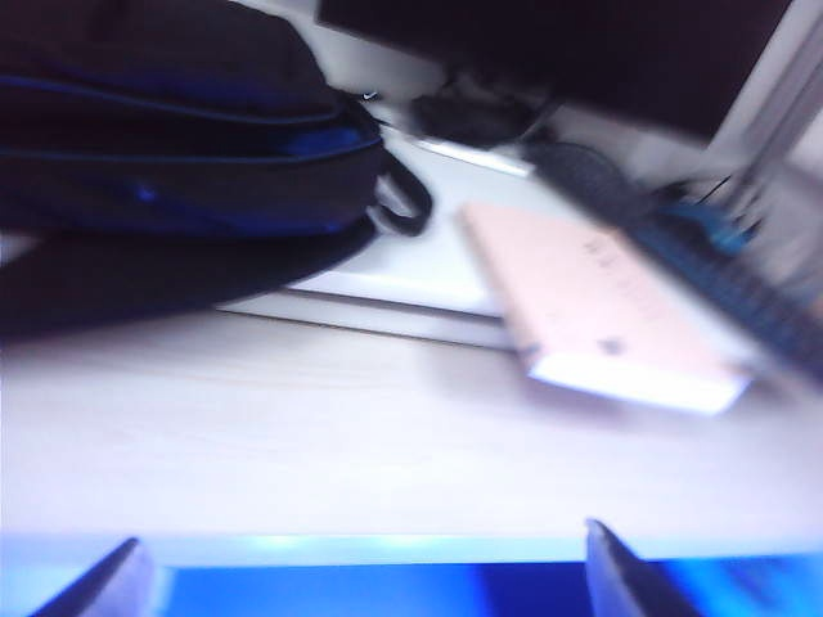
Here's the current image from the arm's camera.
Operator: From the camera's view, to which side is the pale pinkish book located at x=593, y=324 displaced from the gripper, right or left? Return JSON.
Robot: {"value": "right"}
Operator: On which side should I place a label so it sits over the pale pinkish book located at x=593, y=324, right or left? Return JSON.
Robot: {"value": "right"}
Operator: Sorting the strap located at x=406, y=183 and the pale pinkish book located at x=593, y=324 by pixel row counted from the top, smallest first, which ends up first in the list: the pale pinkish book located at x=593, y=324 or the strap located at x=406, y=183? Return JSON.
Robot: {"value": "the strap"}
